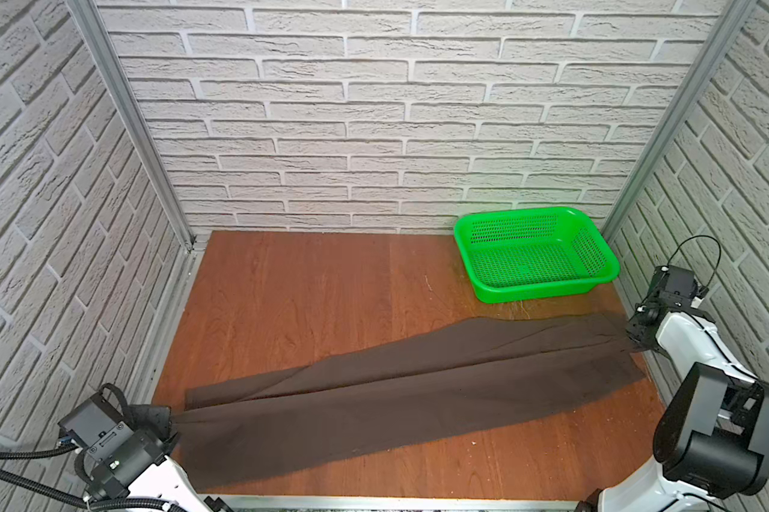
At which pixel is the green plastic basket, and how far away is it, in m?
(506, 255), 1.216 m
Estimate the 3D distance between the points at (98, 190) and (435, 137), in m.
0.736
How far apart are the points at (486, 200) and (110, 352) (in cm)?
98.4
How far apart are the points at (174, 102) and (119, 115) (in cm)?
11.7
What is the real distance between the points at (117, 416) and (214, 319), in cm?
48.3
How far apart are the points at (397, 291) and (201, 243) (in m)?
0.590
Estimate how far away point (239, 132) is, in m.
1.032
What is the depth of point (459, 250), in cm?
110.3
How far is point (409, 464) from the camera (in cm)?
84.9
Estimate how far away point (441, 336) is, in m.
1.050
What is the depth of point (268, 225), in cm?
125.0
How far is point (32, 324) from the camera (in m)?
0.697
